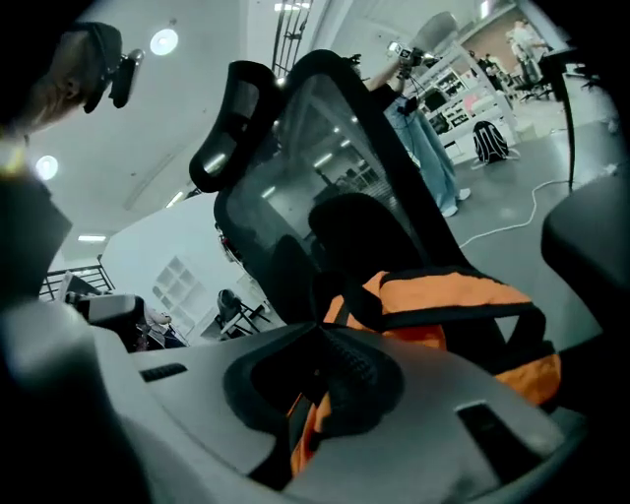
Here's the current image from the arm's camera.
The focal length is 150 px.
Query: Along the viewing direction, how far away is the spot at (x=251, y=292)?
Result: about 93.8 in
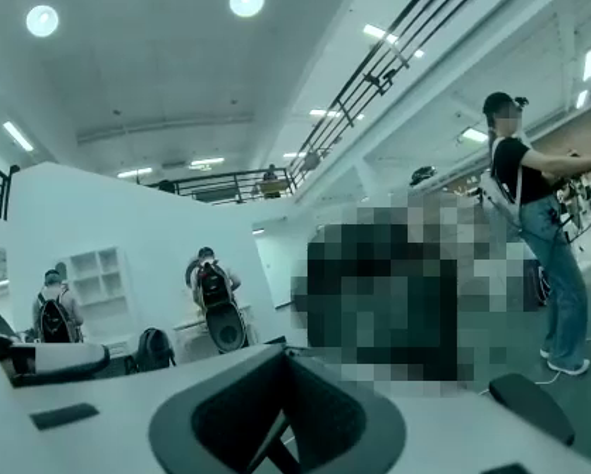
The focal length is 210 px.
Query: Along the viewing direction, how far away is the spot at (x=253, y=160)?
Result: about 298.3 in
